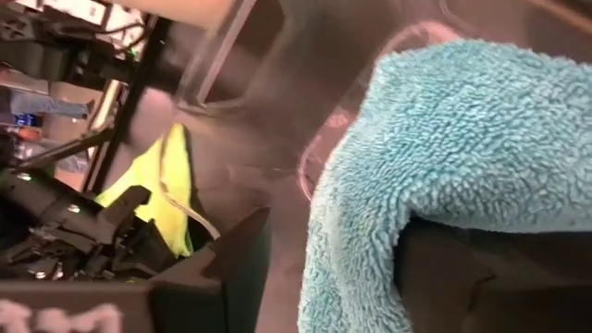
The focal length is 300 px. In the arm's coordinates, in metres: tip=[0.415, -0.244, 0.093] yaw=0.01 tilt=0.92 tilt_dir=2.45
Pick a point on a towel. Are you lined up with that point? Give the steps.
Towel: pixel (461, 154)
Where the gripper would land, going straight down: (430, 220)
Gap right in the picture ≈ 0.045 m
Gap up in the picture ≈ 0.018 m
Picture right, in the arm's axes = (cos(yaw), sin(yaw)) = (cos(0.01), sin(0.01)) = (1.000, 0.010)
Picture up, in the arm's axes = (-sin(yaw), cos(yaw)) = (-0.010, 1.000)
Move = gap right × picture right + gap up × picture up = 0.045 × (1.000, 0.010) + 0.018 × (-0.010, 1.000) = (0.045, 0.018) m
Goal = tip + move = (0.415, -0.244) + (0.045, 0.018) = (0.460, -0.226) m
Distance to move = √(0.045² + 0.018²) = 0.048 m
Lined up (within 0.02 m)? 0.048 ≥ 0.02, so no
